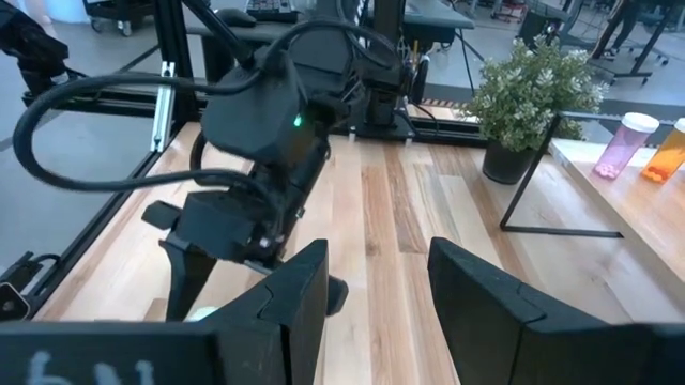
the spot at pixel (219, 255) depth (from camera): 23.5 centimeters
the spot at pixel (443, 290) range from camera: 9.3 centimeters
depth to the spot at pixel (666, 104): 332.5 centimeters
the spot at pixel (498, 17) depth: 503.3 centimeters
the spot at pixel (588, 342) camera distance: 4.6 centimeters
